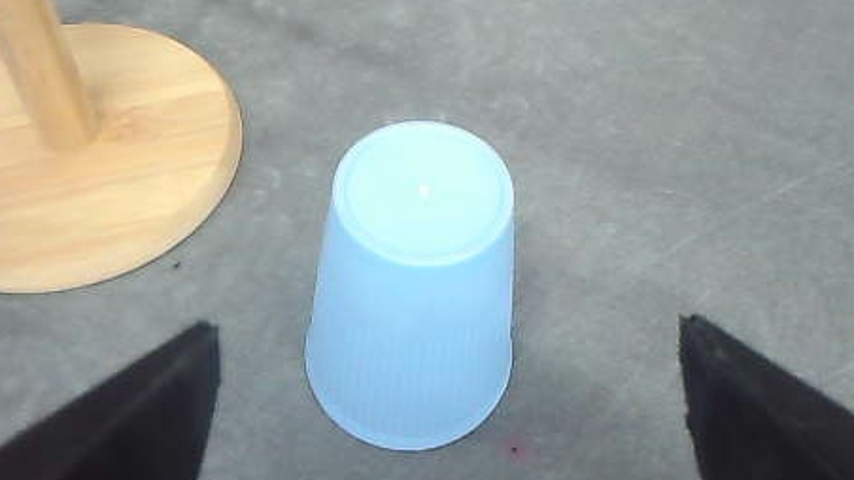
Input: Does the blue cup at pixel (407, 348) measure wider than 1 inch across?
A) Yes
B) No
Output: A)
